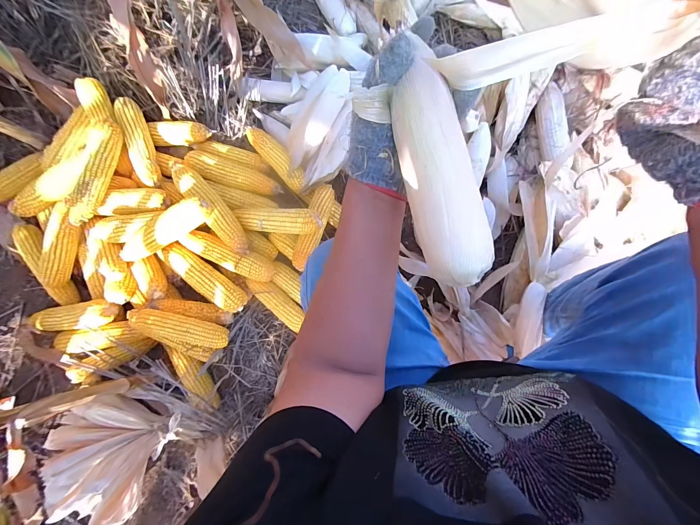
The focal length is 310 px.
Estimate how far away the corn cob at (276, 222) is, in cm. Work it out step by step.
Endpoints: (238, 219), (318, 221)
Actual span ≈ 18.0 cm
Span in pixels = √((318 - 238)² + (221 - 219)²) = 80 px
Depth = focal length · actual span / span in pixels = 310 · 18.0 / 80 = 69.8 cm
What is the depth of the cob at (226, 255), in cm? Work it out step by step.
Endpoints: (183, 237), (273, 275)
Actual span ≈ 22.3 cm
Span in pixels = √((273 - 183)² + (275 - 237)²) = 98 px
Depth = focal length · actual span / span in pixels = 310 · 22.3 / 98 = 70.5 cm
